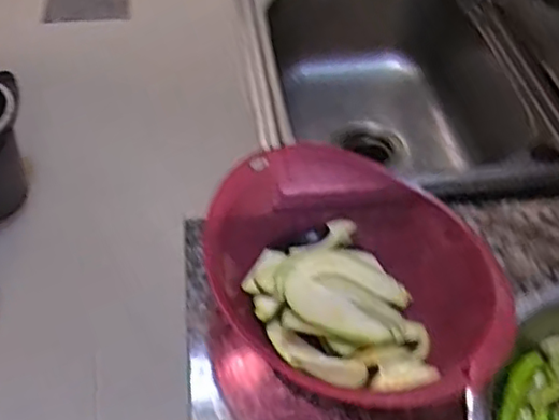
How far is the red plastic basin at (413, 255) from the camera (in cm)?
63.9
